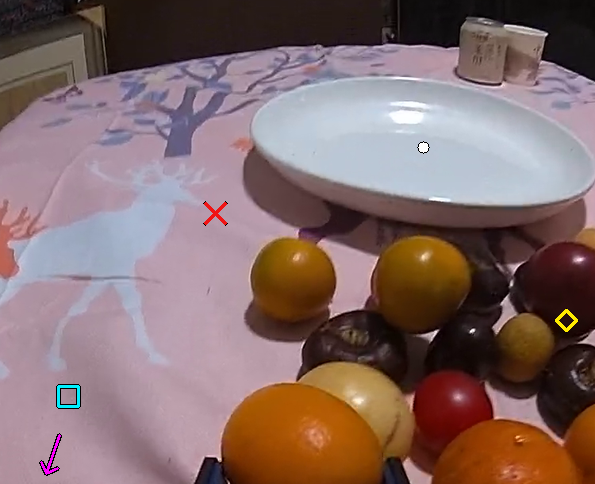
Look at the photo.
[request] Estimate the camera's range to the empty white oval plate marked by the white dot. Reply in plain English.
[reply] 0.385 m, roughly.
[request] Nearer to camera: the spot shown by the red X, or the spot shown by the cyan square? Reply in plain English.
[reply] Looks like the spot shown by the cyan square.
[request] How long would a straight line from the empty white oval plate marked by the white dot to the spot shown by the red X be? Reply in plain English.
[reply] It's about 0.182 m.
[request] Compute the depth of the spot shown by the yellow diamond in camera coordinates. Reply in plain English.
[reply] 0.176 m from the camera.
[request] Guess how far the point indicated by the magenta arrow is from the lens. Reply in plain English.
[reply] I'd estimate 0.148 m.
